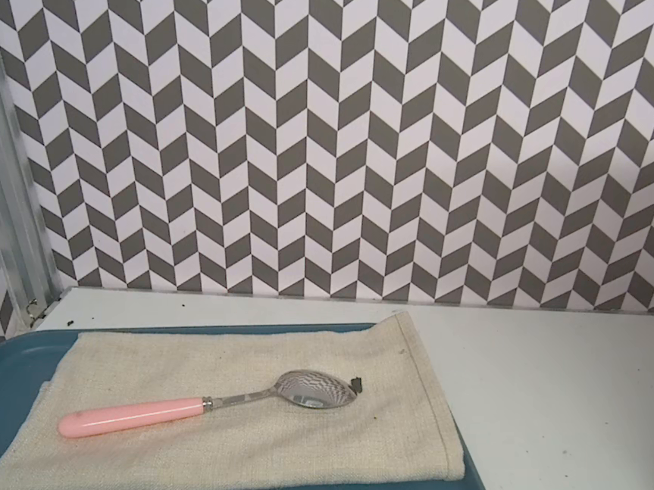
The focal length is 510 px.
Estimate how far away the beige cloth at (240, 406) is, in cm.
32.3
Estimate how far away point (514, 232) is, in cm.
47.6
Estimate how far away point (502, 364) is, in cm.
39.3
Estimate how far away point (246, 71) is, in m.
0.42
